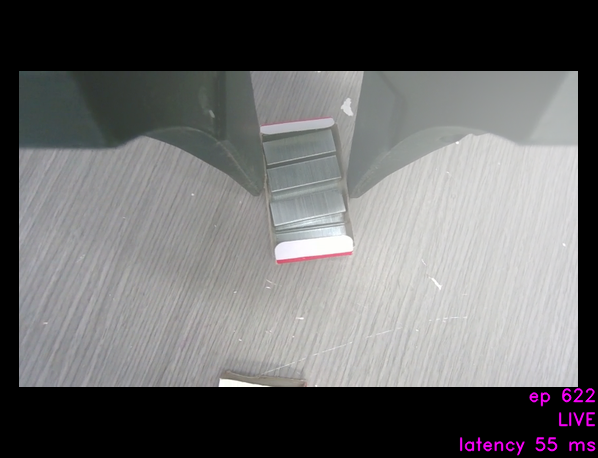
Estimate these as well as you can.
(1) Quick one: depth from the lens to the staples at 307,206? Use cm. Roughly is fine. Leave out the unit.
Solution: 13
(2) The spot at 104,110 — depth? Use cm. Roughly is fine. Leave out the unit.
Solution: 3
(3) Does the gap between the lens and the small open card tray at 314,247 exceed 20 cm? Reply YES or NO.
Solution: NO
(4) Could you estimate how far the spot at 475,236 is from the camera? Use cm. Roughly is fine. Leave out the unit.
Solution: 15
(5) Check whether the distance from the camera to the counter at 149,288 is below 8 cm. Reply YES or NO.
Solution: NO
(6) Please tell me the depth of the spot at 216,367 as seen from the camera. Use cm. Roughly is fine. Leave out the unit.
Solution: 14
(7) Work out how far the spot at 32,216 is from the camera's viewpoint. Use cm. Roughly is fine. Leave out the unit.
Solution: 15
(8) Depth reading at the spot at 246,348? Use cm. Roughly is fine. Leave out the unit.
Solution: 14
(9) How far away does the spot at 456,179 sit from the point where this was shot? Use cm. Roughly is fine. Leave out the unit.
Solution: 15
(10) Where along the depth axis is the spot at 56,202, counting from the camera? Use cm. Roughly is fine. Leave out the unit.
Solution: 15
